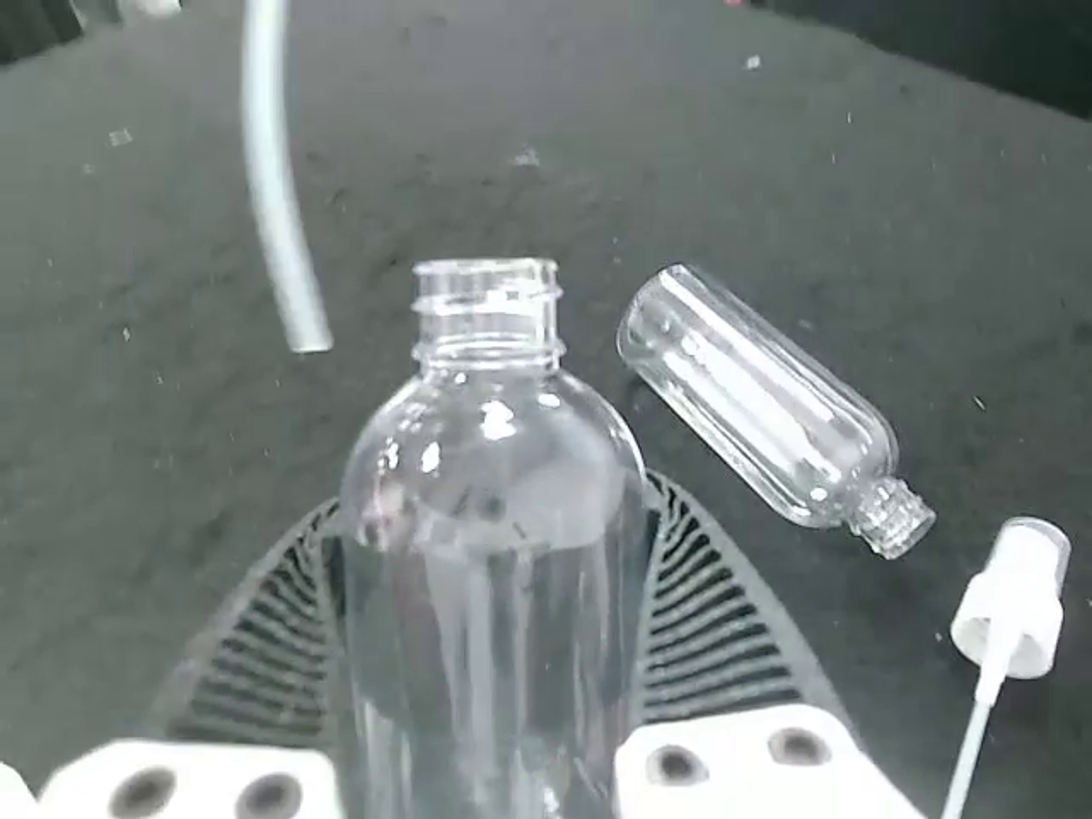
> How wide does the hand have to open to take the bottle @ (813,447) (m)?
0.041 m.
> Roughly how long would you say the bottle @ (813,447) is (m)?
0.113 m.
